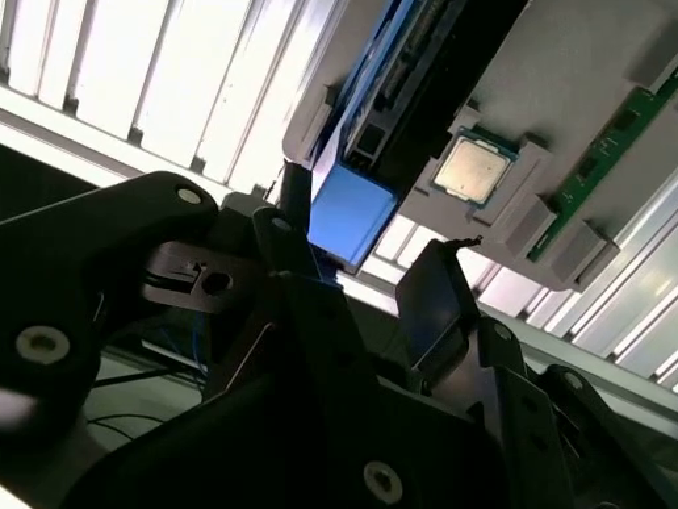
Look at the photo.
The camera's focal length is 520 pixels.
Between point (464, 343) and point (180, 91), the one that comes first in depth is point (464, 343).
When point (251, 258) and point (58, 5) are compared by distance to the camera, the closer is point (251, 258).
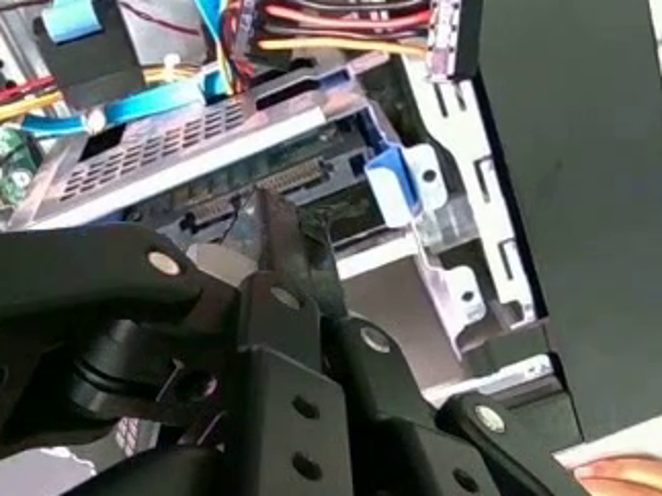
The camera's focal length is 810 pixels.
Between point (636, 7) and point (324, 177), the one that comes first in depth is point (636, 7).
When point (283, 431) and point (449, 326) are compared by distance to the camera, the closer is point (283, 431).
